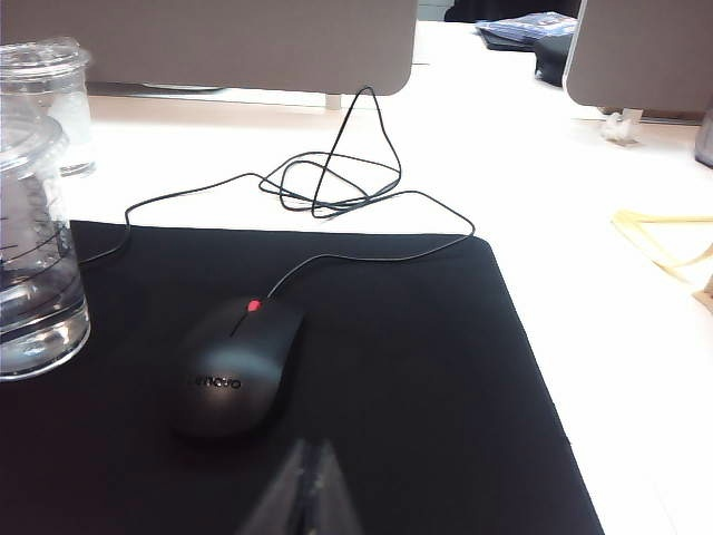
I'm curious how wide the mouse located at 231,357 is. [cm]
Just about 5.8 centimetres.
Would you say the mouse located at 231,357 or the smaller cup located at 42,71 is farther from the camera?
It would be the smaller cup.
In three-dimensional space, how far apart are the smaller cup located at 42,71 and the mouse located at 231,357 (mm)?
325 millimetres or so.
